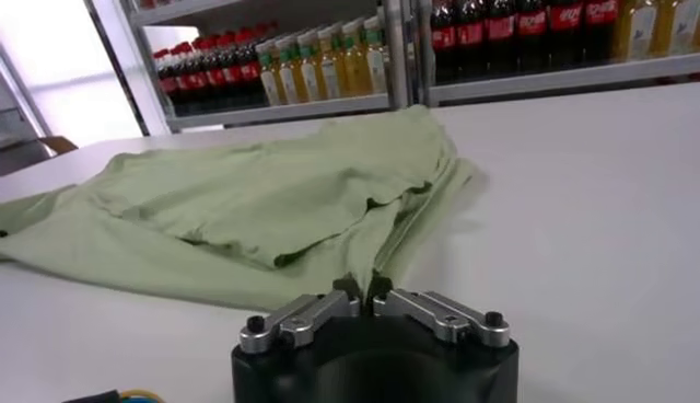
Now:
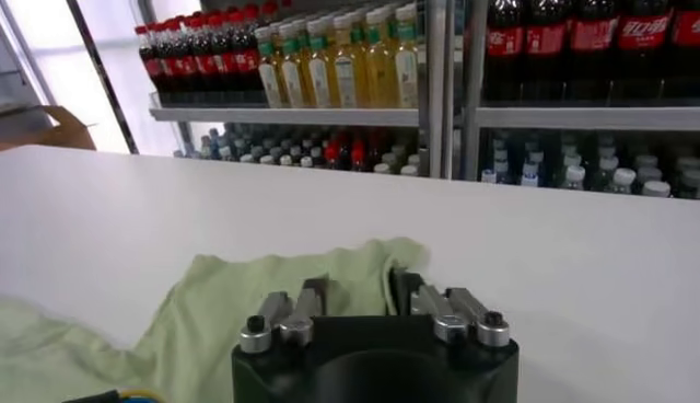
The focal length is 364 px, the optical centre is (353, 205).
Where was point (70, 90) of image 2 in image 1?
[67, 120]
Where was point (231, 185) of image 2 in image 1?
[275, 131]
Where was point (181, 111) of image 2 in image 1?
[193, 118]
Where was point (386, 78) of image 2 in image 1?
[361, 73]
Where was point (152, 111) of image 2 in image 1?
[168, 121]
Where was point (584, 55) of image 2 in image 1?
[497, 42]
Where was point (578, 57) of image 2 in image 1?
[493, 44]
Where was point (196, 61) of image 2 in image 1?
[207, 75]
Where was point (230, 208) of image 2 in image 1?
[281, 138]
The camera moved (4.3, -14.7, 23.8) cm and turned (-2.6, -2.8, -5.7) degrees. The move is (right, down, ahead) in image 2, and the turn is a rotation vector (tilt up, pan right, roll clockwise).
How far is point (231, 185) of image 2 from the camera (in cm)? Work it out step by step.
Same point in image 1: (275, 131)
Lens distortion: small
Corrected for the turn = (275, 131) rotated by (2.6, 2.8, 5.7) degrees = (301, 108)
Parallax in y = 108 - 185 = -77 px
Pixels from centre = 108 - 205 = -97 px
Depth = (focal length × move down - pixels from centre × move ahead) / parallax = (364 × (-14.7) - (-97) × 23.8) / (-77) = (-5350.8 - (-2308.6)) / (-77) = -3042.2 / (-77) = 39.5 cm
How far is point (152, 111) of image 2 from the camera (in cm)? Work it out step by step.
Same point in image 1: (168, 121)
Lens distortion: small
Corrected for the turn = (168, 121) rotated by (2.6, 2.8, 5.7) degrees = (198, 89)
Parallax in x = 198 - 152 = 46 px
Pixels from centre = 198 - 353 = -155 px
Depth = (focal length × move right - pixels from centre × move ahead) / parallax = (364 × 4.3 - (-155) × 23.8) / 46 = (1565.2 - (-3689)) / 46 = 5254.2 / 46 = 114.2 cm
